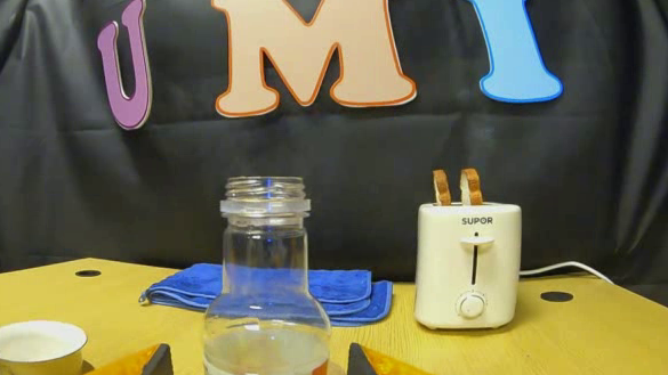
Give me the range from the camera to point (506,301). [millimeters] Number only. 363
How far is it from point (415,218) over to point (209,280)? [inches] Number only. 14.2
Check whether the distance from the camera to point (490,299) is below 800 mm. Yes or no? yes
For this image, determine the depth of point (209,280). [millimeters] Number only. 547
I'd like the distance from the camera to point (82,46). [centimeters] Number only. 74.5
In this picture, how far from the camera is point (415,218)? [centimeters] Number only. 60.6
